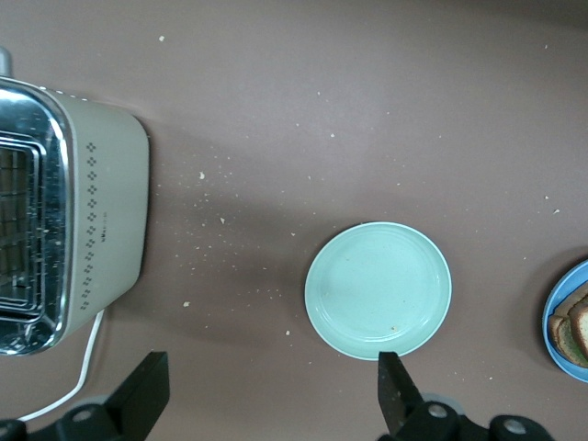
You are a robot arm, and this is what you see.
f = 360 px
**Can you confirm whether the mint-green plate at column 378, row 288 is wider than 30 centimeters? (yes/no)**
no

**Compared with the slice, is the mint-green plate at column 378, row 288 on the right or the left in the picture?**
left

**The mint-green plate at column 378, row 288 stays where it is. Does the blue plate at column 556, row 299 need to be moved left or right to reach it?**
left

